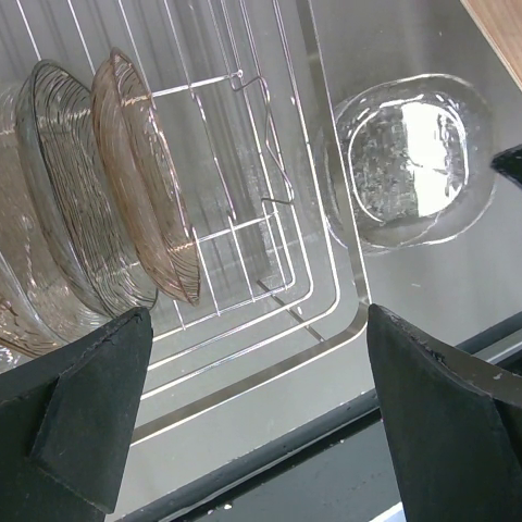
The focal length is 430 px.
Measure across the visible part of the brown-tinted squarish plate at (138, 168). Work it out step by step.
True span ≈ 12.1 cm
Edges: (106, 59), (178, 299)
Span in the image = √((178 − 106)² + (299 − 59)²) = 251 px
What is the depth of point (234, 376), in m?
0.389
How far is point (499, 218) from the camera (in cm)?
47.0
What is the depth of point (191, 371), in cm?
37.0
